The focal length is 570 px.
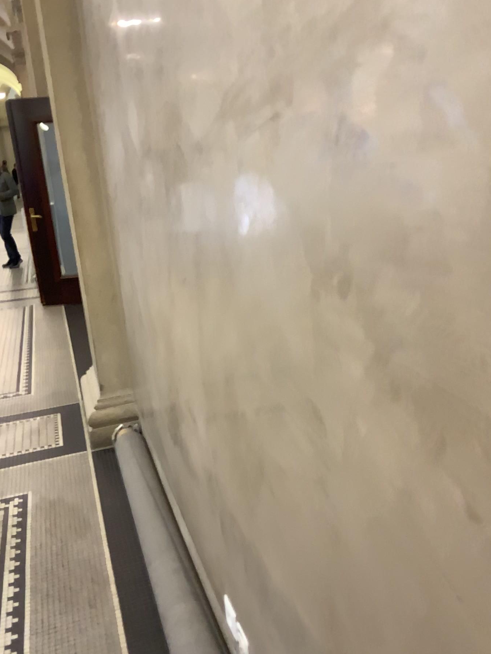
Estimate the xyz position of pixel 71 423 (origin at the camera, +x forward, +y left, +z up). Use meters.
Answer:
(3.55, 1.07, -0.60)

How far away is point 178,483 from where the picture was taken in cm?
205

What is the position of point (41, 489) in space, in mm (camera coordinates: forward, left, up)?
(2816, 997, -796)

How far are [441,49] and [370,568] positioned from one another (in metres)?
0.57

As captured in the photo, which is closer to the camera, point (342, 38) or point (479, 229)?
point (479, 229)

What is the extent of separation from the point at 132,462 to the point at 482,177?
8.28 ft

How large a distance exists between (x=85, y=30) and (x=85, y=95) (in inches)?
15.3

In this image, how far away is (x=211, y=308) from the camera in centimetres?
126

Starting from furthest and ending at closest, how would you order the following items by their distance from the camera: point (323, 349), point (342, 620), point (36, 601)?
point (36, 601) → point (342, 620) → point (323, 349)

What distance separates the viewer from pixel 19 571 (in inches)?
88.7

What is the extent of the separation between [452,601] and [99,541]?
2110mm

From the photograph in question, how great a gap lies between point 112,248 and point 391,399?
2359mm

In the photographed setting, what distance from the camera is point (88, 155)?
3.11m

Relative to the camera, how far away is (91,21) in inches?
93.9

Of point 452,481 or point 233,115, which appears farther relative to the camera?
point 233,115

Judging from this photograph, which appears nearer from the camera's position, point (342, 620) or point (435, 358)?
point (435, 358)

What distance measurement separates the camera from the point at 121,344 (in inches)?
120

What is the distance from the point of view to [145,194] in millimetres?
1797

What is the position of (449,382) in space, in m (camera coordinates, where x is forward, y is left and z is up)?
(0.50, -0.18, -0.05)

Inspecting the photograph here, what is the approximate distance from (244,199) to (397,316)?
0.46 m

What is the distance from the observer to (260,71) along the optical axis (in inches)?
31.0

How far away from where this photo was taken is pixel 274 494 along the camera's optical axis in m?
1.03

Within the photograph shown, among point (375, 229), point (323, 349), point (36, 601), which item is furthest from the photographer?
point (36, 601)
